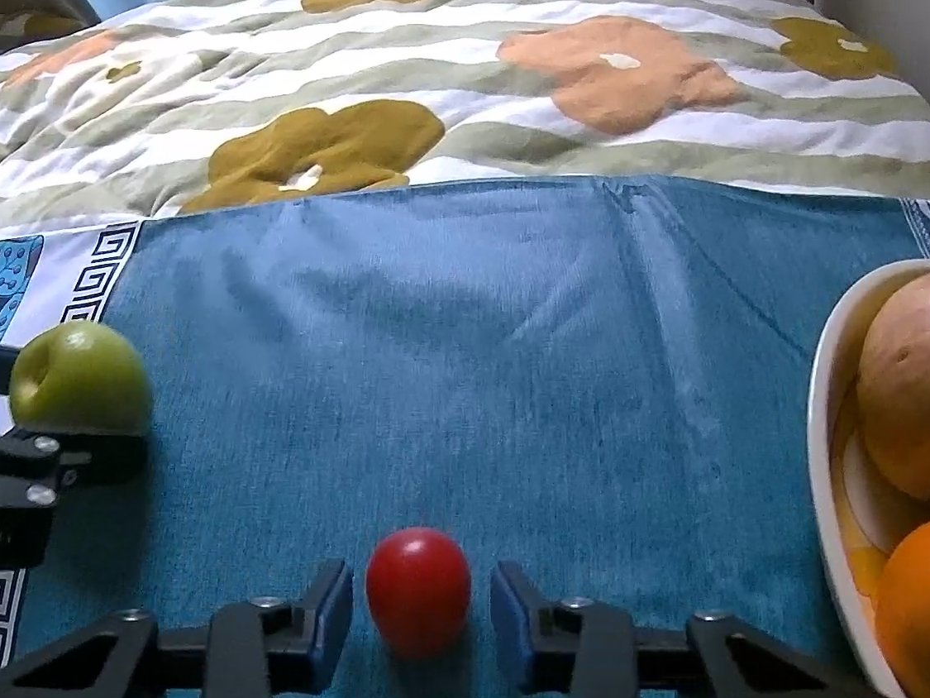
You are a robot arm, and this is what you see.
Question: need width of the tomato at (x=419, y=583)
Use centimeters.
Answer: around 2.4 cm

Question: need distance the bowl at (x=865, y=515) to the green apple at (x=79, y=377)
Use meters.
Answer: around 0.258 m

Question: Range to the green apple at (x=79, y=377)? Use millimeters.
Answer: around 177 mm

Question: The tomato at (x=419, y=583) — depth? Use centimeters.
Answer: around 13.7 cm

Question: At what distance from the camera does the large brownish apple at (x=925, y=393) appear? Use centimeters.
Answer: around 12.6 cm

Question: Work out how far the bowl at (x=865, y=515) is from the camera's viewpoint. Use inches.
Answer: around 6.3 in

